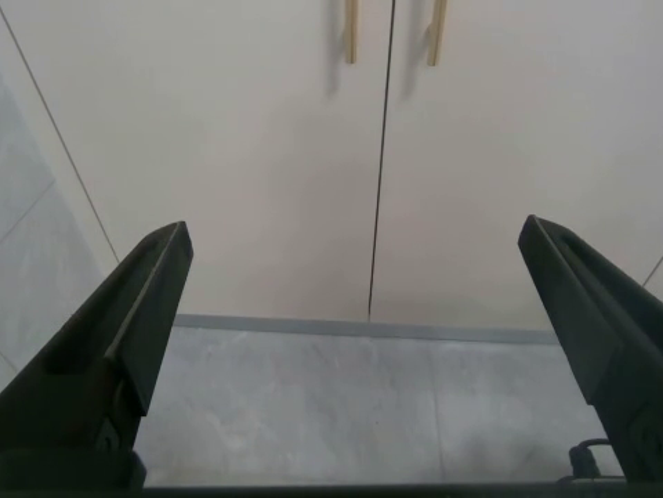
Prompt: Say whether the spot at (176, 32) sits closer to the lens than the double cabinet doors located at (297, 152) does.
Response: Yep

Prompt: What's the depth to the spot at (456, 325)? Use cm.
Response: Around 75.7 cm

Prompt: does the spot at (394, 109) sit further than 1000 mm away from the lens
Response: Nope

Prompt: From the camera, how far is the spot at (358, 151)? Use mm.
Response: Around 531 mm

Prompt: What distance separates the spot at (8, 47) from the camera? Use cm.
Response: Around 46.3 cm

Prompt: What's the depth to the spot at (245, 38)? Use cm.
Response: Around 44.4 cm

